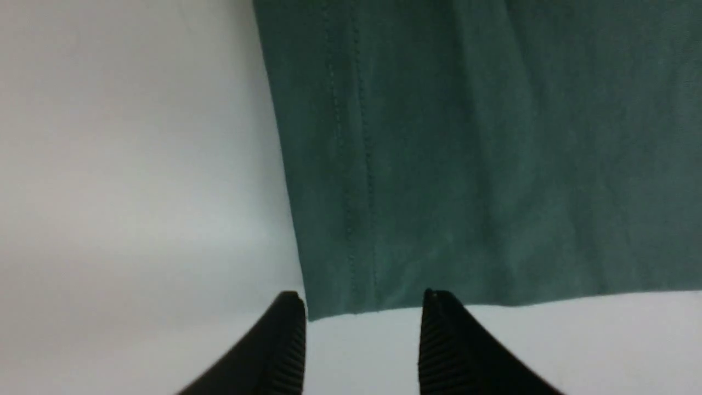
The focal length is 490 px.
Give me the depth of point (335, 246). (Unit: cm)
I'd say 14.1 cm.
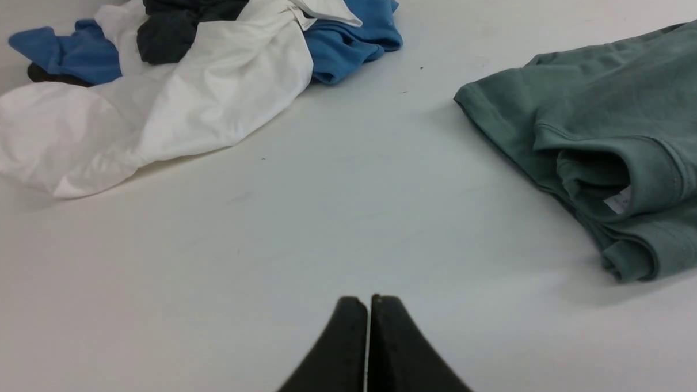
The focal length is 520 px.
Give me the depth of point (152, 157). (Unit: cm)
I'd say 40.9 cm.
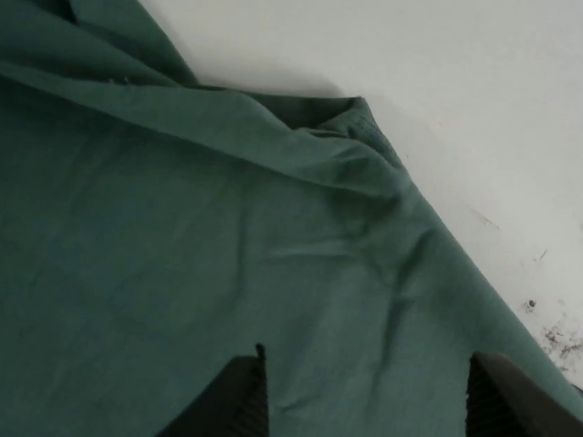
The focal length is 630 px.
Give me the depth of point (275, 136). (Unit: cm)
I'd say 24.9 cm.
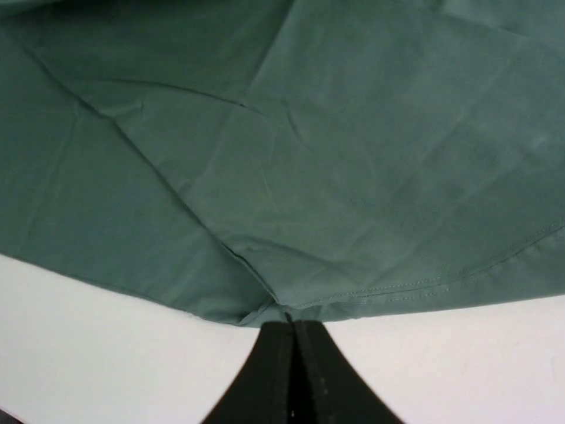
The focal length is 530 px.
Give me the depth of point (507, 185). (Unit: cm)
I'd say 29.1 cm.
